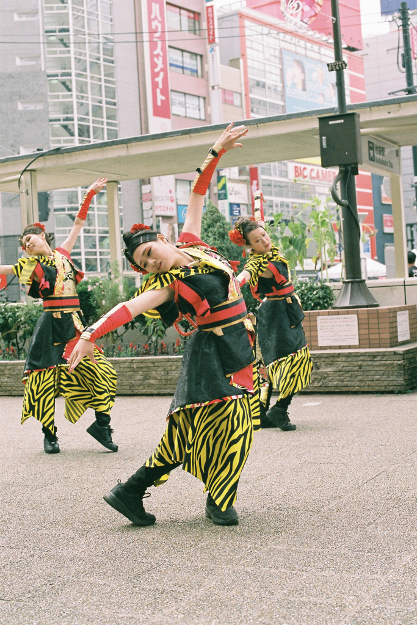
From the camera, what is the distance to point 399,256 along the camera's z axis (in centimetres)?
1315

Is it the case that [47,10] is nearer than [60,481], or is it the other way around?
[60,481]

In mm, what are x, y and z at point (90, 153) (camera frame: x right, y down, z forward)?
(-2173, -2933, 14305)

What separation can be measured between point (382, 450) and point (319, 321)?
3.86 meters

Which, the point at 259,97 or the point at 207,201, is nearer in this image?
the point at 207,201

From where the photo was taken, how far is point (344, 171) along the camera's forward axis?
9.96m

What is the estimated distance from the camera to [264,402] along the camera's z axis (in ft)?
24.0

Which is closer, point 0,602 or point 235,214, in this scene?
point 0,602

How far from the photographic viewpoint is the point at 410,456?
5.41 metres

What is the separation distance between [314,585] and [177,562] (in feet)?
2.30

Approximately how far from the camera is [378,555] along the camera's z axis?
341cm

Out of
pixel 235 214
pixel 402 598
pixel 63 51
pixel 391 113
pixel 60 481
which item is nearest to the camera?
pixel 402 598

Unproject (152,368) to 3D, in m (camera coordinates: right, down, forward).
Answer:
(-0.73, 0.73, 10.16)

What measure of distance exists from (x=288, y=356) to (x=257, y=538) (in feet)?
10.8

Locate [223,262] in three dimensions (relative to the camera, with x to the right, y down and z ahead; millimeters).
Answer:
(79, -273, 4203)

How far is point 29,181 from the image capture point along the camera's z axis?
49.4 feet

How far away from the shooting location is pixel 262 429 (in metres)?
7.15

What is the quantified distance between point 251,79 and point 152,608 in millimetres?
60478

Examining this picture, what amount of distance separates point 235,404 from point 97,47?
4418 cm

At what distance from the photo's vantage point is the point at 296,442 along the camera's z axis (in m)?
6.32

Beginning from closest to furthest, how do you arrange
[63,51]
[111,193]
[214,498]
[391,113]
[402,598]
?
[402,598] → [214,498] → [391,113] → [111,193] → [63,51]

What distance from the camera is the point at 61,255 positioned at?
6871 mm

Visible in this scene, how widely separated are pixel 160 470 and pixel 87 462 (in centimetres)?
200
